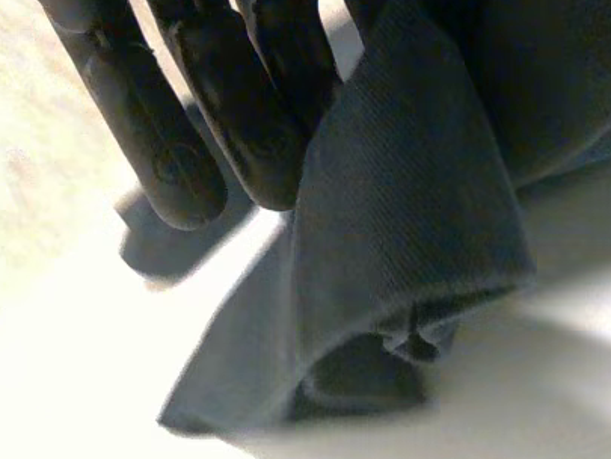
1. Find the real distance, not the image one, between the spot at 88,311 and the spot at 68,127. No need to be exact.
10 inches.
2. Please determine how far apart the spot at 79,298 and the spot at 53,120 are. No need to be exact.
9 inches.
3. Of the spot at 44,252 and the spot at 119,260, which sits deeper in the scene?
The spot at 44,252.
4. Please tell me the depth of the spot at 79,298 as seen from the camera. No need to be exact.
18 inches.
